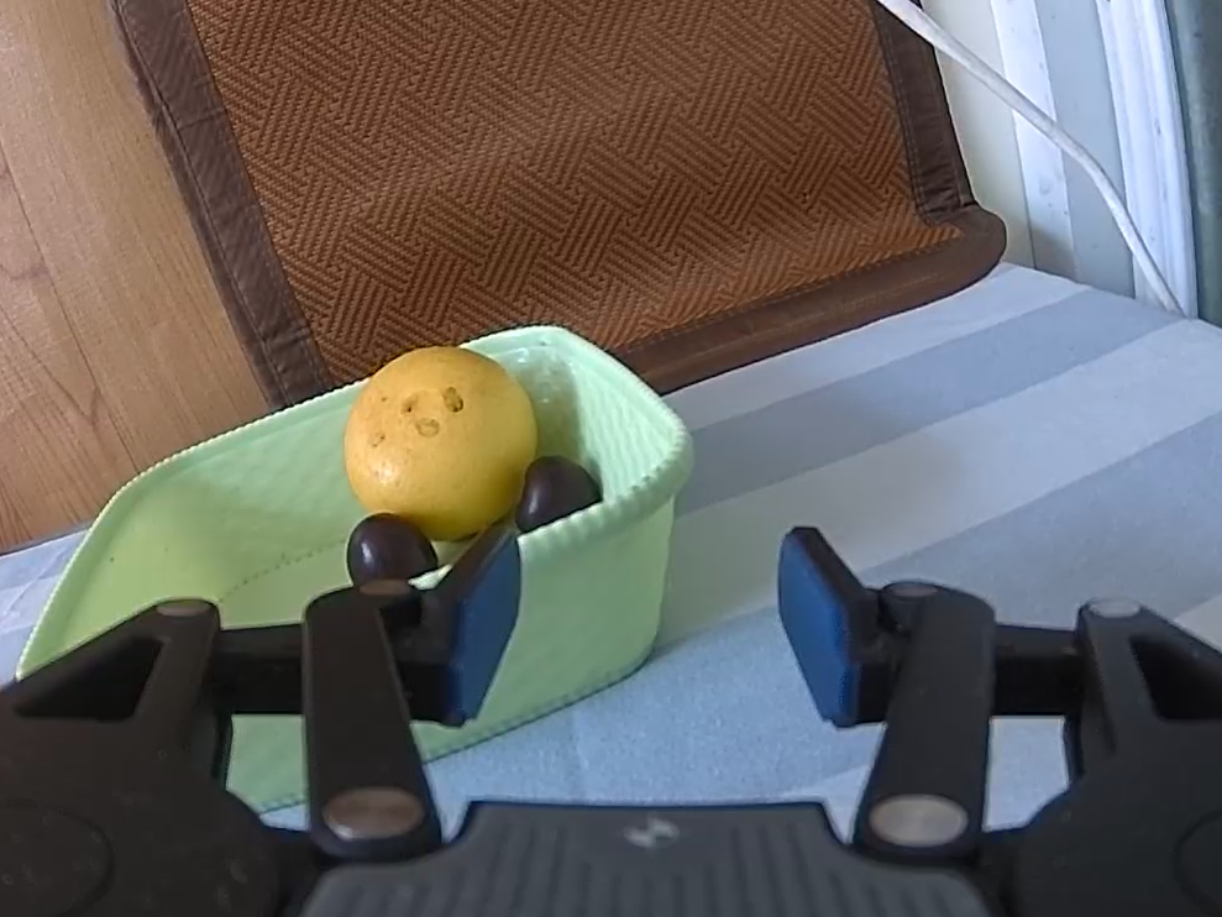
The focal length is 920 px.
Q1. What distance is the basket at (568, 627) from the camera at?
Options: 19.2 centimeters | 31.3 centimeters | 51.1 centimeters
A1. 19.2 centimeters

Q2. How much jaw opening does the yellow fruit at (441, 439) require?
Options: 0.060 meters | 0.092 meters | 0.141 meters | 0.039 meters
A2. 0.060 meters

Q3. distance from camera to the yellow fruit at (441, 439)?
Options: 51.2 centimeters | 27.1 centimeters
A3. 27.1 centimeters

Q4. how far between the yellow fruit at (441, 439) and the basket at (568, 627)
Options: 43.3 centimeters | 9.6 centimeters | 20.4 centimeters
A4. 9.6 centimeters

